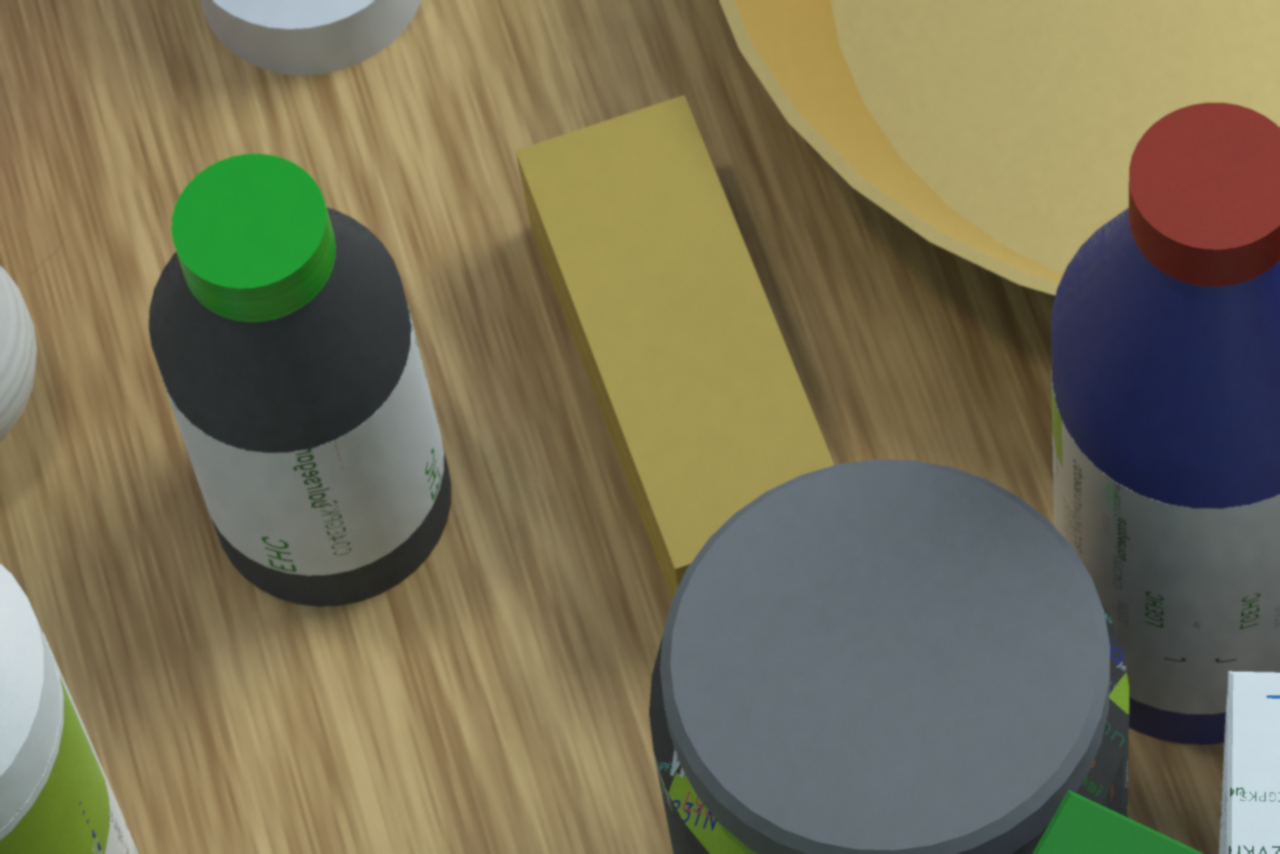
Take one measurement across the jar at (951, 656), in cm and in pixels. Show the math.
Real span ≈ 8.5 cm
Edge pixels: (657, 656), (1123, 656)
Span in the image = 1123 - 657 = 466 px
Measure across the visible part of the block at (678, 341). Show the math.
Real span ≈ 4.1 cm
Edge pixels: (588, 376), (770, 307)
Span in the image = √((770 - 588)² + (376 - 307)²) = 195 px
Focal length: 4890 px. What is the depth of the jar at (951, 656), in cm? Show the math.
Depth = focal length · real span / span in the image = 4890 · 8.5 / 466 = 89.2 cm
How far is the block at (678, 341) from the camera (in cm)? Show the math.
Depth = focal length · real span / span in the image = 4890 · 4.1 / 195 = 102.8 cm
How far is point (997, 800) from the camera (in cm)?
85.6
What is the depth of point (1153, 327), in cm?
87.2
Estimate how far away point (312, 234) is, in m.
0.932
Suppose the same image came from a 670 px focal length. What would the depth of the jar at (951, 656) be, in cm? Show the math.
Depth = focal length · real span / span in the image = 670 · 8.5 / 466 = 12.2 cm
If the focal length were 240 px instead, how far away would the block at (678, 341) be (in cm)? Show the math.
Depth = focal length · real span / span in the image = 240 · 4.1 / 195 = 5.0 cm
